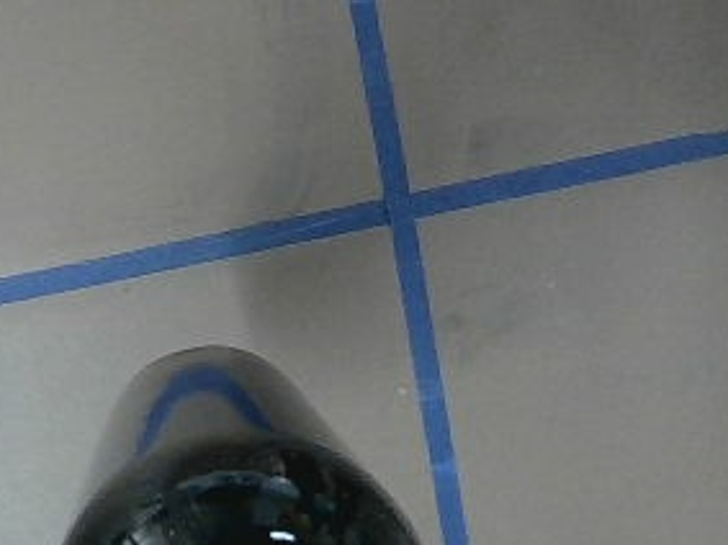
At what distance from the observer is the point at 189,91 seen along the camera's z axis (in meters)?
0.44

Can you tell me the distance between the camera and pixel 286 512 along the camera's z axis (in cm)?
19.8

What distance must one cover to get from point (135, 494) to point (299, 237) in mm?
258

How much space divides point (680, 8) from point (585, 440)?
0.542 feet

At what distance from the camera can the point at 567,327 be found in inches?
18.61

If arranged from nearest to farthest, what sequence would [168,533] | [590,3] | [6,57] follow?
[168,533]
[6,57]
[590,3]

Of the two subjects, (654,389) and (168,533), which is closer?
(168,533)

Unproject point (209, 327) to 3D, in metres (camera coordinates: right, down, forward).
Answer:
(-0.059, 0.021, 0.451)

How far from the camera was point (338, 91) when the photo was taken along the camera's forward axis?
0.45 metres

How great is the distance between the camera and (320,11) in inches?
17.57

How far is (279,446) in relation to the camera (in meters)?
0.21

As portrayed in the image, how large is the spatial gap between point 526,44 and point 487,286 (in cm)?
9.0

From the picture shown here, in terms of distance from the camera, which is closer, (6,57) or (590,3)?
(6,57)

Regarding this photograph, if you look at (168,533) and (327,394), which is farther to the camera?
(327,394)

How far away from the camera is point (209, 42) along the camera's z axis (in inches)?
17.38

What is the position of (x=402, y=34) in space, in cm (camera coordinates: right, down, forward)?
(1.3, -8.7, 45.2)

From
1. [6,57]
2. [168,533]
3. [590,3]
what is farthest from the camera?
[590,3]

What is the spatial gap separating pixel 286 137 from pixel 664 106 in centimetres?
14.1

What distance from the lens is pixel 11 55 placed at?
43.1cm

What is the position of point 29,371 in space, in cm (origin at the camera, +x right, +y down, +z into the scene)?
(-12.8, 3.7, 44.3)

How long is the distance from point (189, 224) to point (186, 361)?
12.1cm

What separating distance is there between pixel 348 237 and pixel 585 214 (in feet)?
0.29

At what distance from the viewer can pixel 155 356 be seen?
1.473 feet
